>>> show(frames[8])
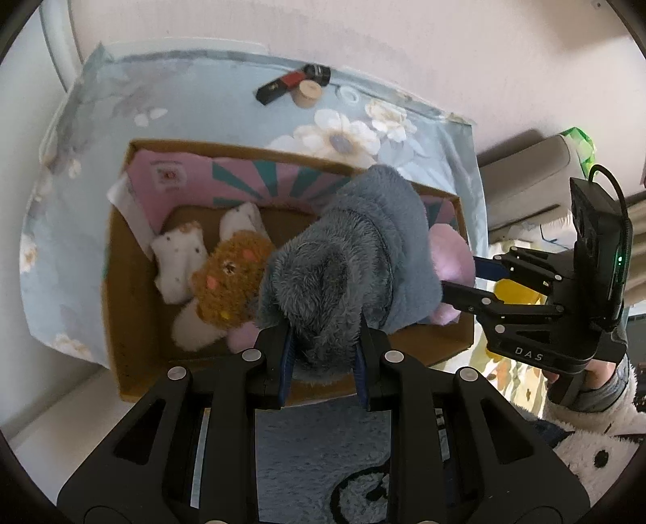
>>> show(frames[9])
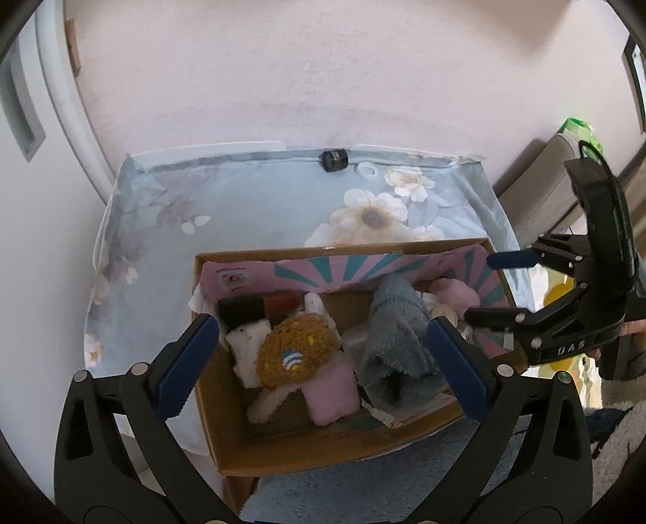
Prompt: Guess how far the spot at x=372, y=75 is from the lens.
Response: About 10.7in.

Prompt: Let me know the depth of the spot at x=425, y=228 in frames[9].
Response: About 15.9in.

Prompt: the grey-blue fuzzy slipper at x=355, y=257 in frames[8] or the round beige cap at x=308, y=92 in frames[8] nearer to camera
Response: The grey-blue fuzzy slipper.

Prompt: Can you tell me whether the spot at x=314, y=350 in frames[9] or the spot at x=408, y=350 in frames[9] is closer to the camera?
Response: The spot at x=408, y=350 in frames[9].

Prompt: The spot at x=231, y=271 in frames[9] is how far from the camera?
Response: About 8.4in.

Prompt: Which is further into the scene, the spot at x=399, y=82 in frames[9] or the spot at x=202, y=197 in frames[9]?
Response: The spot at x=202, y=197 in frames[9].

